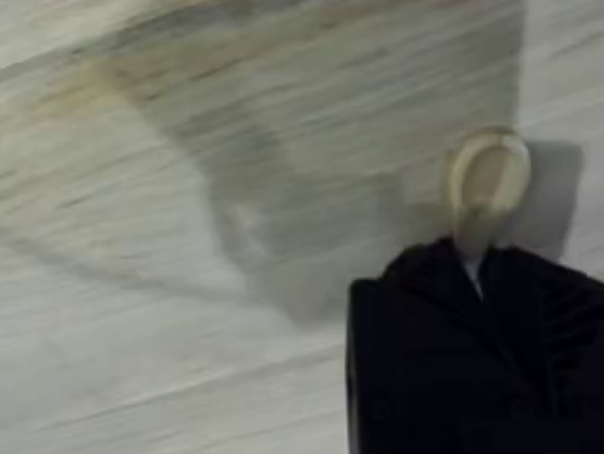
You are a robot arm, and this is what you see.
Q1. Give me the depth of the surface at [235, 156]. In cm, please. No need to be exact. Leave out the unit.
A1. 18

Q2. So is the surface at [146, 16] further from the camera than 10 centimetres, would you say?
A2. yes

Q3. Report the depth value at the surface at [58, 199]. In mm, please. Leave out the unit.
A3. 187

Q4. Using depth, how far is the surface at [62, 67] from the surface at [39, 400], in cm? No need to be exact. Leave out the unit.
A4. 14

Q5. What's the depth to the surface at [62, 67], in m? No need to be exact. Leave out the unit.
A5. 0.16

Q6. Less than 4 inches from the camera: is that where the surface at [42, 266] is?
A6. no

